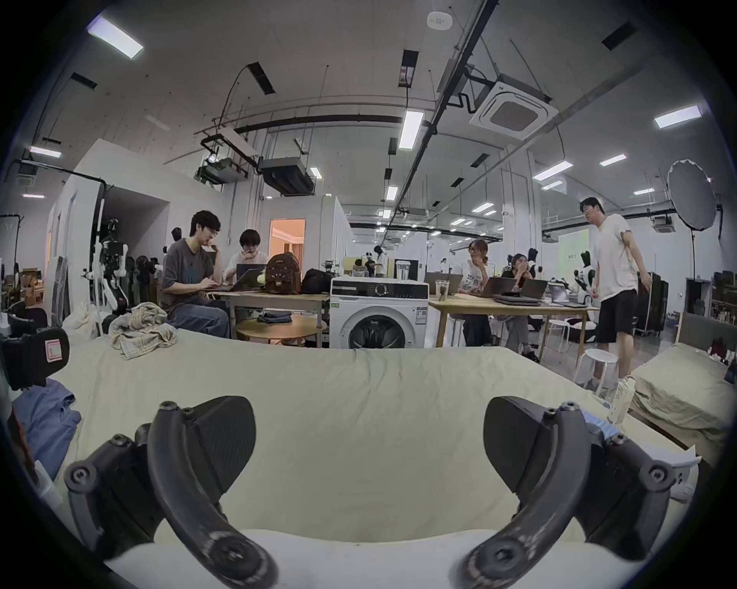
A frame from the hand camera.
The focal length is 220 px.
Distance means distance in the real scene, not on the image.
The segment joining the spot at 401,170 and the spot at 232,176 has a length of 561.0 cm.
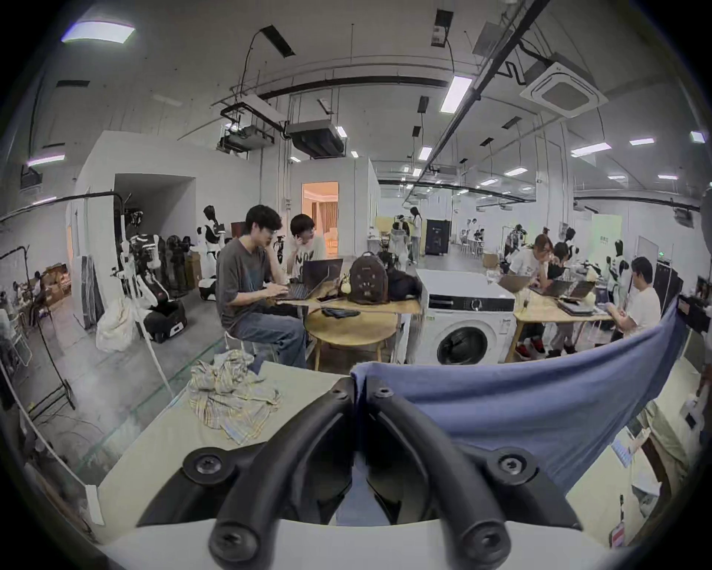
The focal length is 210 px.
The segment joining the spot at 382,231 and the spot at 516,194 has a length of 545.5 cm.
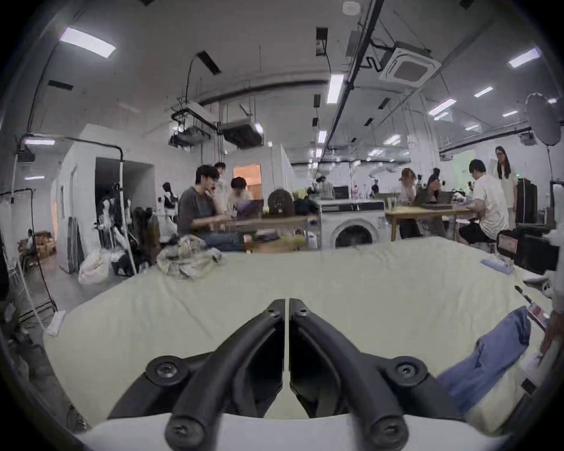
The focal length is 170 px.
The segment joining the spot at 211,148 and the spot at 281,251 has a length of 569.9 cm.
